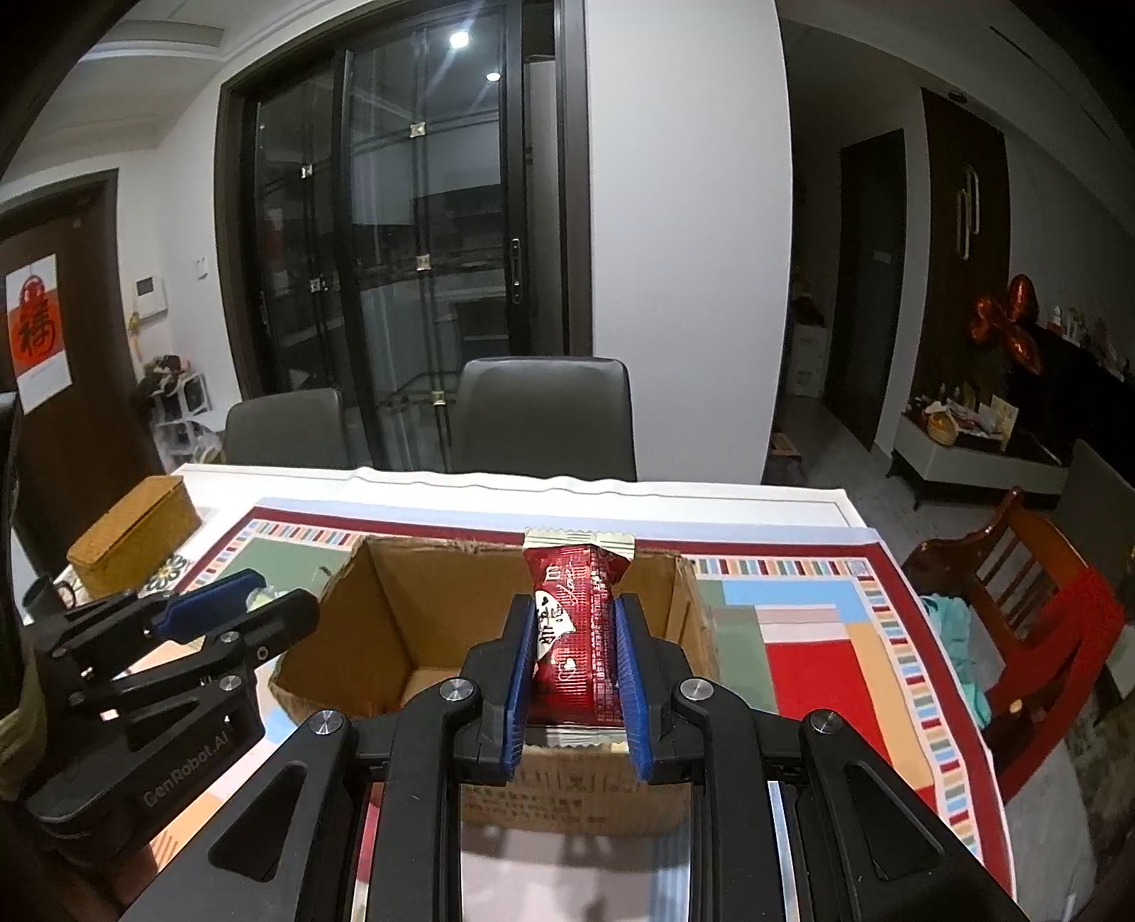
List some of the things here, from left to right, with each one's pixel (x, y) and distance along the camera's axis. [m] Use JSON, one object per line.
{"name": "black leather chair", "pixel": [302, 428], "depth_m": 0.784}
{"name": "open cardboard box", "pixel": [403, 616], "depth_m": 0.326}
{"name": "black leather chair", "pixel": [535, 417], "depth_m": 0.882}
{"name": "white cabinet", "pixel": [809, 345], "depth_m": 2.879}

